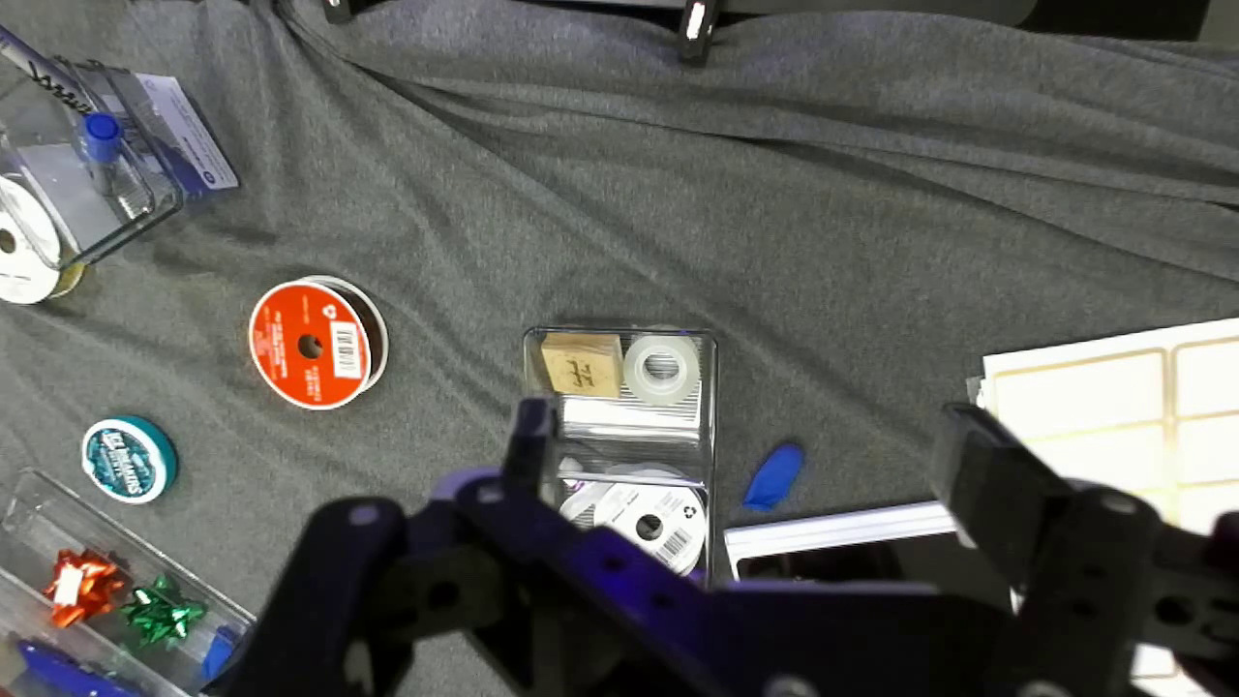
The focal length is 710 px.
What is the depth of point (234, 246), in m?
0.55
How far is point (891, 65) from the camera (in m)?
0.43
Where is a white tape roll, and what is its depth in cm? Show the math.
Position in the image: (660, 390)
Edges: (624, 370), (699, 370)
Span in pixels = 699 − 624 = 75 px
True span ≈ 5.3 cm
Distance = focal length × true span / span in pixels = 710 × 5.3 / 75 = 50.2 cm
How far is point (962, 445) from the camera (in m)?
0.15
